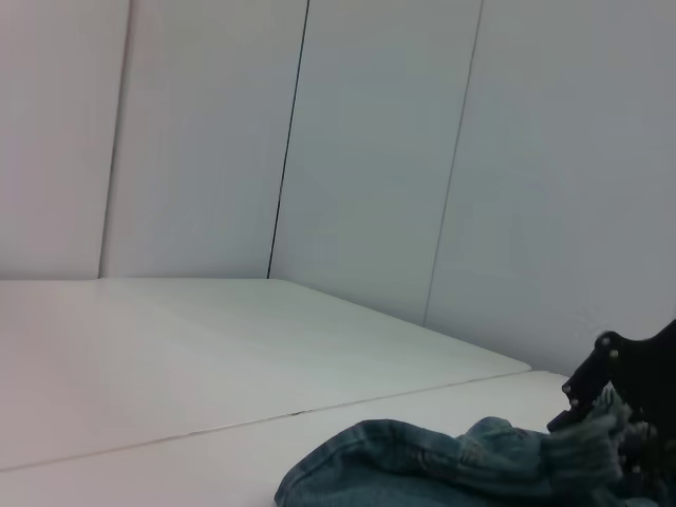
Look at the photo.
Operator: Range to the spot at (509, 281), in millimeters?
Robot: 1027 mm.
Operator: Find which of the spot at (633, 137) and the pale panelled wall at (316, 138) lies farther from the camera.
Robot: The pale panelled wall at (316, 138).
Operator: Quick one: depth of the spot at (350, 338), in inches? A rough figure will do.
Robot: 37 in.
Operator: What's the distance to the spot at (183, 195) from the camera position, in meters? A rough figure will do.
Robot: 1.16 m.
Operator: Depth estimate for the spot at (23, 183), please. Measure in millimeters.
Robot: 959 mm.
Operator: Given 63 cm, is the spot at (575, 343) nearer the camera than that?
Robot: Nope.
